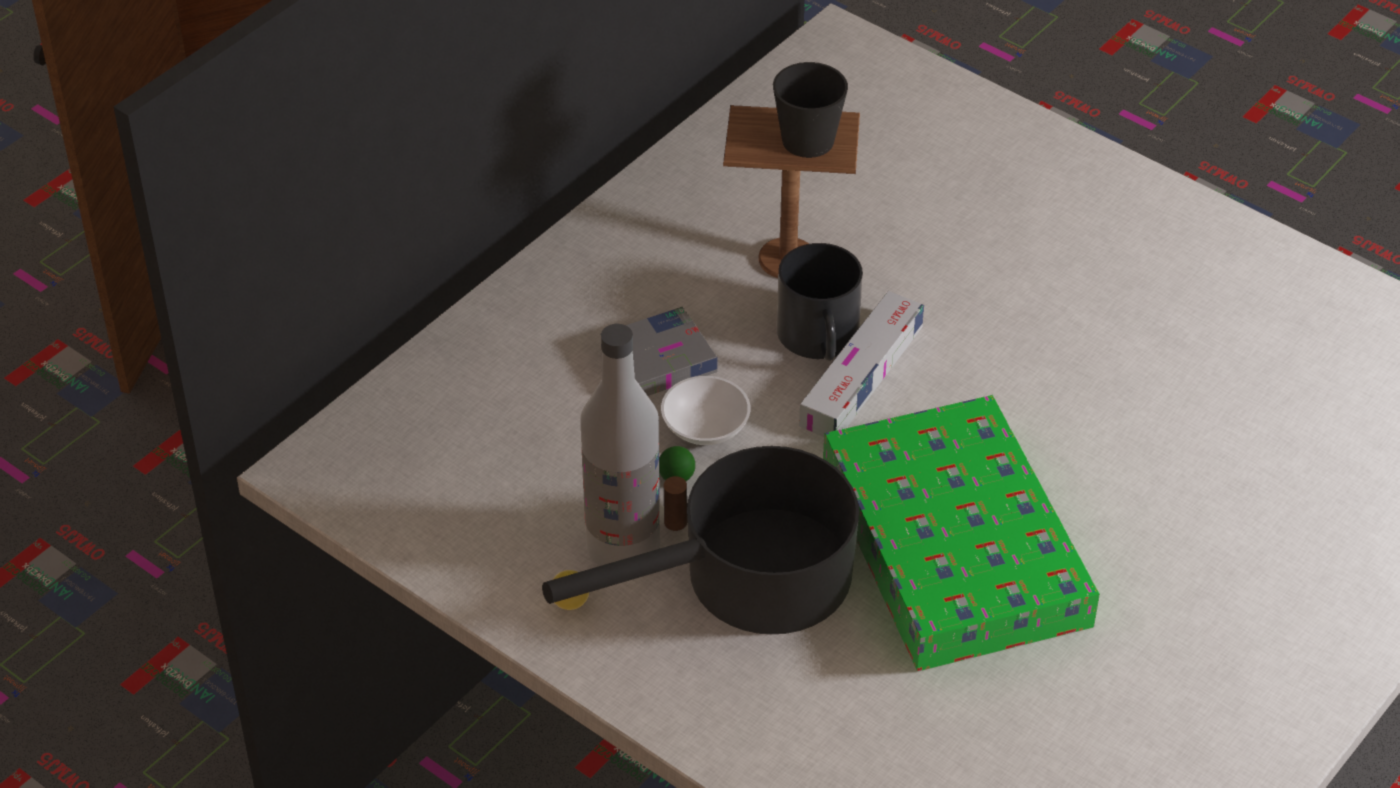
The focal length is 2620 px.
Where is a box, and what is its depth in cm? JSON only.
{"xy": [861, 365], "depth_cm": 281.1}
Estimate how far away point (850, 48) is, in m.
3.240
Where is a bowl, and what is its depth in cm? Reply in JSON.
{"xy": [705, 409], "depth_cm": 280.9}
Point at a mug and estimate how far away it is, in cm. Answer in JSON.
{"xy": [818, 300], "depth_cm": 280.3}
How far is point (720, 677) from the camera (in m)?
2.565
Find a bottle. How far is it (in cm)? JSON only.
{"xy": [620, 458], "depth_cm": 253.5}
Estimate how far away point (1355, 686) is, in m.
2.559
